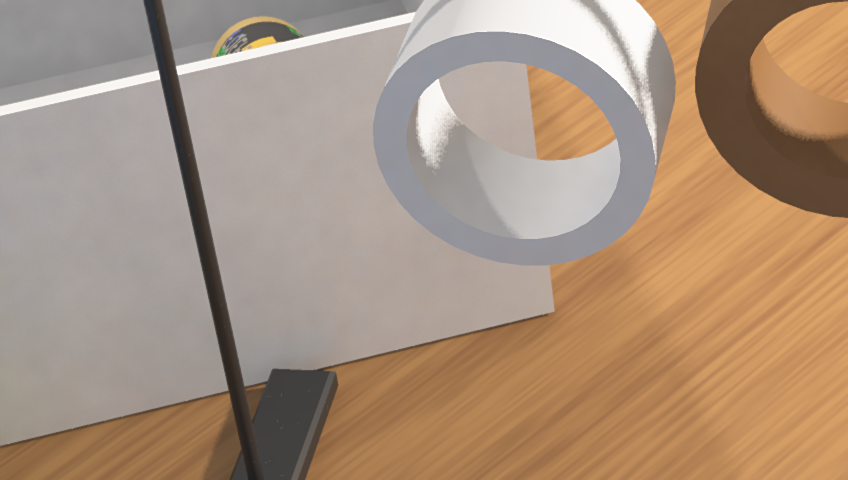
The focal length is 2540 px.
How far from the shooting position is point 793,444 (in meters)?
1.080

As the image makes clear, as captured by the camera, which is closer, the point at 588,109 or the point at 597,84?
the point at 597,84

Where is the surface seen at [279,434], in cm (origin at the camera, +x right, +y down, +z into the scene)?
(-6.3, 8.5, 110.8)

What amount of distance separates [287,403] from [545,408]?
114mm

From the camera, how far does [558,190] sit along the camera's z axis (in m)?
0.925

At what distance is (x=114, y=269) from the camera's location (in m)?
1.099

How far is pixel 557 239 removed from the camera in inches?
35.54

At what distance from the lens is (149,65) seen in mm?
1375

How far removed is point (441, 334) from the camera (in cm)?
116.1

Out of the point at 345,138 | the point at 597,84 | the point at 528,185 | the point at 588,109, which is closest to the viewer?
the point at 597,84

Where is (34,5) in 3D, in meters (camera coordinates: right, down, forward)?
(-0.207, -0.125, 1.350)

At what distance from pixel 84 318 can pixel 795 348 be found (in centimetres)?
31.5

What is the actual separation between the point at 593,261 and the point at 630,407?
10.7cm

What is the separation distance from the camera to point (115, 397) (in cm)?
113.9

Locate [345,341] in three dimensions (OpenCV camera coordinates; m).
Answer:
(-0.036, 0.046, 1.151)

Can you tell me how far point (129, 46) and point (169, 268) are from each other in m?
0.300

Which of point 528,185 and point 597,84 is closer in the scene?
point 597,84

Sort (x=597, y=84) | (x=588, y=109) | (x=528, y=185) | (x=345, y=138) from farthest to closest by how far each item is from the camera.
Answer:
(x=588, y=109)
(x=345, y=138)
(x=528, y=185)
(x=597, y=84)

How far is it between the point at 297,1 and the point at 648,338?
340 millimetres

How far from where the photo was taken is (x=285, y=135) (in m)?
1.080

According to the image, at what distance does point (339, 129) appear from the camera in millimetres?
1084

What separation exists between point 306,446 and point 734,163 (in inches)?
10.51
